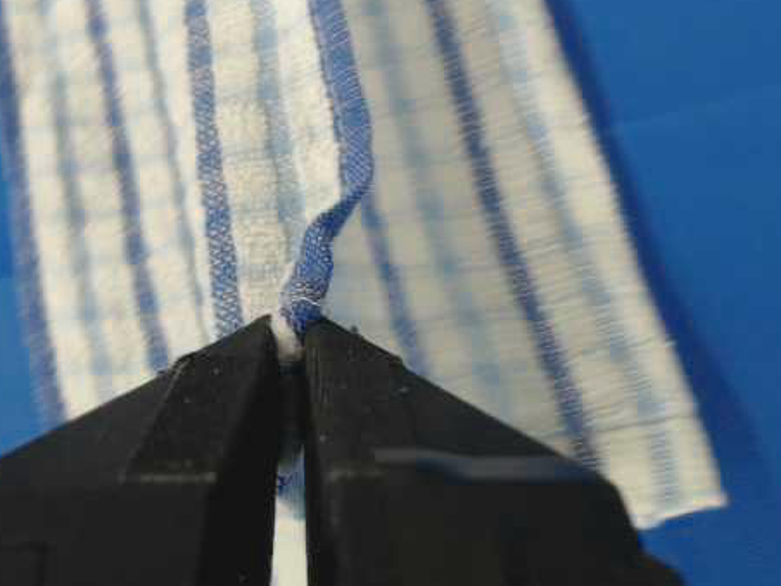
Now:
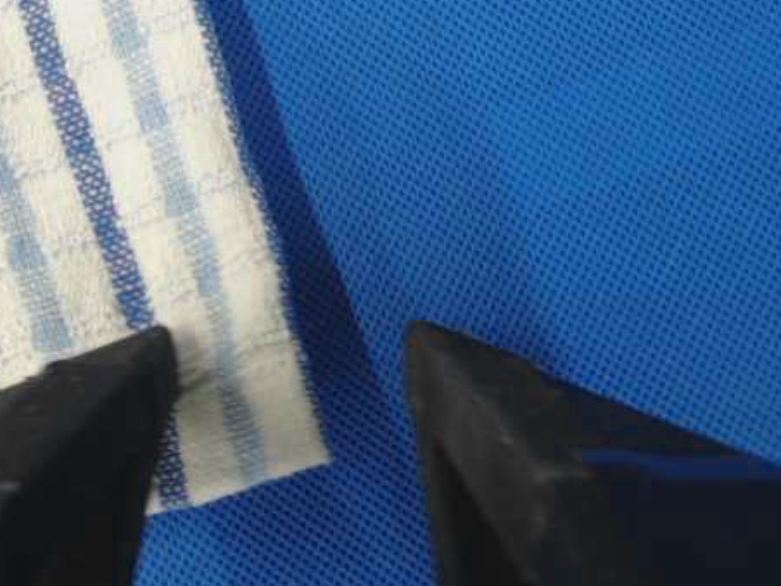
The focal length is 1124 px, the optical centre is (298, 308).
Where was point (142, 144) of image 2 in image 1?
[561, 245]
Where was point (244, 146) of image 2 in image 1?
[639, 249]
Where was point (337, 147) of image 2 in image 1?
[712, 253]
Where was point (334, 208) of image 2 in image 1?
[709, 298]
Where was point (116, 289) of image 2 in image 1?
[538, 351]
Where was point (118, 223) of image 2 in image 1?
[541, 303]
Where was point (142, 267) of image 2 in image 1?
[560, 335]
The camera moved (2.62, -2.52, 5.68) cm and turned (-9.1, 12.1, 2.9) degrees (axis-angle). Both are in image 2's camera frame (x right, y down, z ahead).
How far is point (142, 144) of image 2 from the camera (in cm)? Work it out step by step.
In image 1: (561, 245)
Lens distortion: small
Without the rotation = (561, 245) rotated by (9.1, -12.1, -2.9) degrees = (314, 59)
Parallax in x = 314 - 142 = 172 px
Pixels from centre = 314 - 298 = 16 px
Depth = (focal length · move right - pixels from centre · move ahead) / parallax = (1124 · 2.62 - 16 · 5.68) / 172 = (2944.88 - 90.88) / 172 = 2854 / 172 = 16.6 cm
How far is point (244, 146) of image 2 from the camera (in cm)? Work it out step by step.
In image 1: (639, 249)
Lens distortion: small
Without the rotation = (639, 249) rotated by (9.1, -12.1, -2.9) degrees = (388, 61)
Parallax in x = 388 - 244 = 144 px
Pixels from centre = 388 - 298 = 90 px
Depth = (focal length · move right - pixels from centre · move ahead) / parallax = (1124 · 2.62 - 90 · 5.68) / 144 = (2944.88 - 511.2) / 144 = 2433.68 / 144 = 16.9 cm
